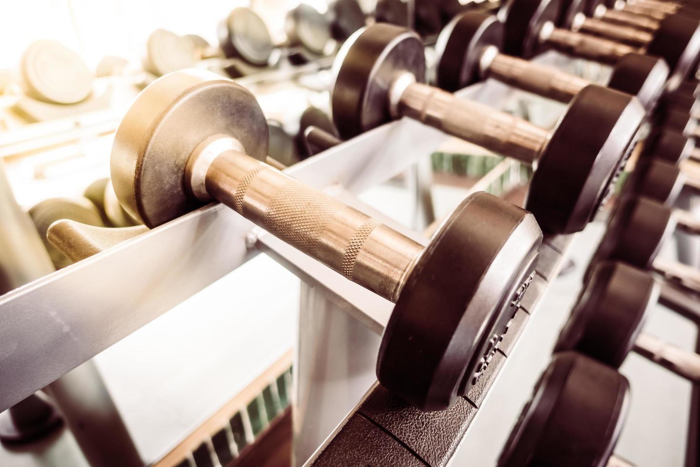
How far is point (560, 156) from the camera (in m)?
0.527
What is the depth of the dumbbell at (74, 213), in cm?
52.4
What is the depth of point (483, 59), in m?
0.724
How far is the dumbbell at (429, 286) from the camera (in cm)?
32.7
